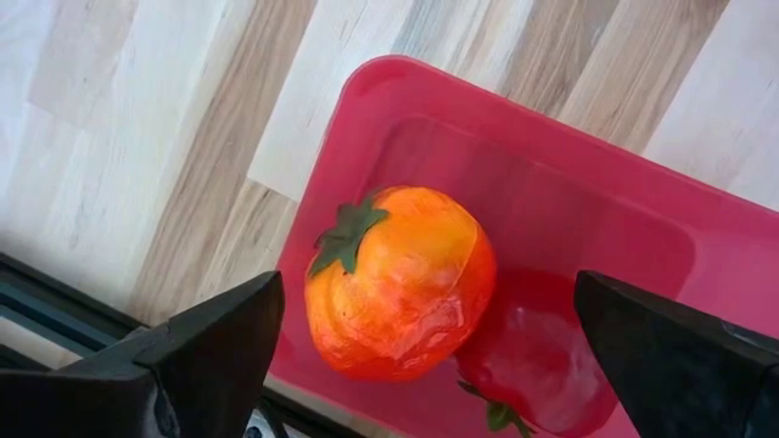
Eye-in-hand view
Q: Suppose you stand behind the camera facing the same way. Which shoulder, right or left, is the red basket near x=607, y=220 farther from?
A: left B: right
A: A
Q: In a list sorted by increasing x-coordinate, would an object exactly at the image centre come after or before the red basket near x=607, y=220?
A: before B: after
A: A
